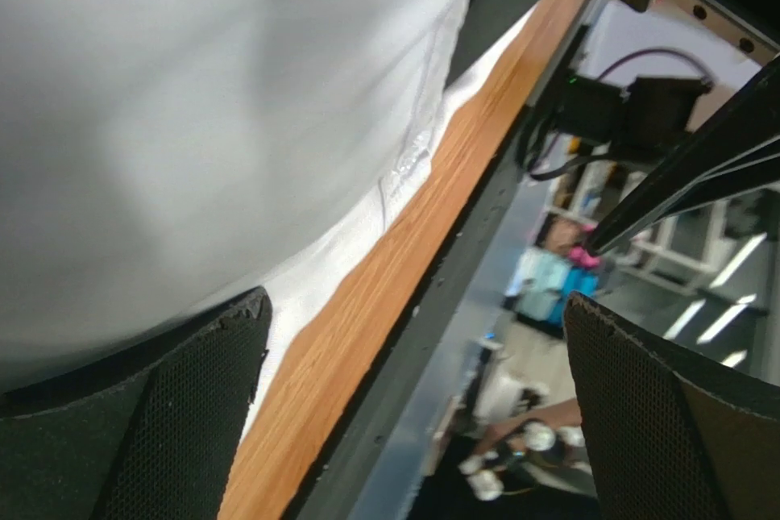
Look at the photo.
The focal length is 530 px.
[request] Which way should the end effector shift to line up with the white cloth at pixel (304, 283), left or right? Answer in a sentence.
[reply] To reach the white cloth at pixel (304, 283), the hand has to go left.
[request] How far off is the white cloth at pixel (304, 283) from whoever took this picture? [centimeters] Answer in a sentence.
[reply] In this image, the depth of the white cloth at pixel (304, 283) is roughly 18.8 centimeters.
